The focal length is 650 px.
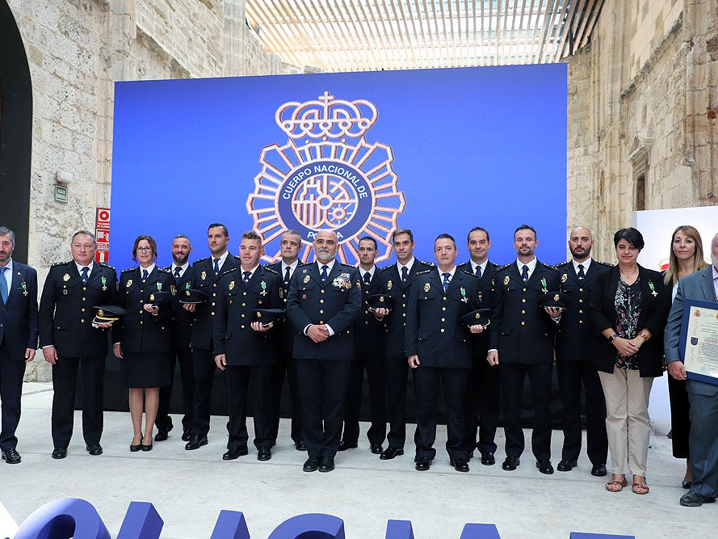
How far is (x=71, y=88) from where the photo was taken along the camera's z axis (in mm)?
7961

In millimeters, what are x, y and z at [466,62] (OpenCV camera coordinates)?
(2734, -5263, 16469)

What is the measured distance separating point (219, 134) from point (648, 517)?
5.62 metres

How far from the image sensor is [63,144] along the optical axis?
7828 millimetres

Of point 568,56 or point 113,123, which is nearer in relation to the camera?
point 113,123

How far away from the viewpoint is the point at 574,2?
42.7 feet

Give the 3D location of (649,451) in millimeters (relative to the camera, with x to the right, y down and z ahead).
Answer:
(2295, 1434, 5115)

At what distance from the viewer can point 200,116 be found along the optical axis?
7.27 m

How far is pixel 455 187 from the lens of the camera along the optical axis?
6.78m

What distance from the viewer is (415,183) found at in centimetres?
686

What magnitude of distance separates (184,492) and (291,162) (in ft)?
13.5

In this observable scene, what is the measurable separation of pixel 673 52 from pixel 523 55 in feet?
24.6

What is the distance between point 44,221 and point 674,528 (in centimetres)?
698

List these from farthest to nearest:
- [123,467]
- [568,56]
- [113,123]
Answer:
[568,56]
[113,123]
[123,467]

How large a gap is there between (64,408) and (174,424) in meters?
1.43

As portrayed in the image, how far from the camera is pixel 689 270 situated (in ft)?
13.2

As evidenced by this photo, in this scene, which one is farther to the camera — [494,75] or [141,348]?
[494,75]

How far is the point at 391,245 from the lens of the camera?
683 cm

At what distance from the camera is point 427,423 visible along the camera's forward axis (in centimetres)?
441

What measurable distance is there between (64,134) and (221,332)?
4.65 metres

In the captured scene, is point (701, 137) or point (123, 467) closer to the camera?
point (123, 467)

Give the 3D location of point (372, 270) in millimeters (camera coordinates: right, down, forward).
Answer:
(109, 6, 5145)

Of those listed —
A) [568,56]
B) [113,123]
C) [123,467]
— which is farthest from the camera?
[568,56]
